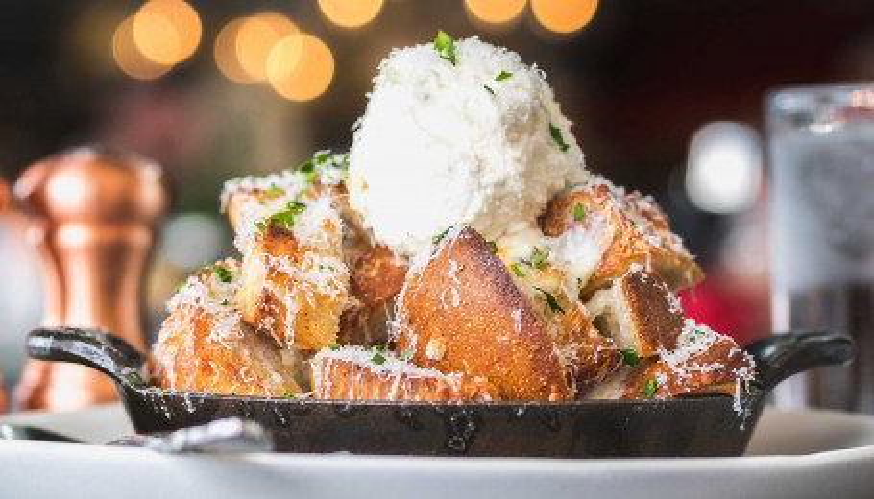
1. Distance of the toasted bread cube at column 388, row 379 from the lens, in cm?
About 47.1 cm.
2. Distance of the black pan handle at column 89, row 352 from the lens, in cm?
About 54.3 cm.
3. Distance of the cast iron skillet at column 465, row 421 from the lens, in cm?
About 45.7 cm.
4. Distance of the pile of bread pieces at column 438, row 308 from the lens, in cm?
About 49.2 cm.
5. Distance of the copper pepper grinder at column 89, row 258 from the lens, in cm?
About 71.9 cm.
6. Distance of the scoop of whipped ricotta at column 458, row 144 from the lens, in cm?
About 53.0 cm.
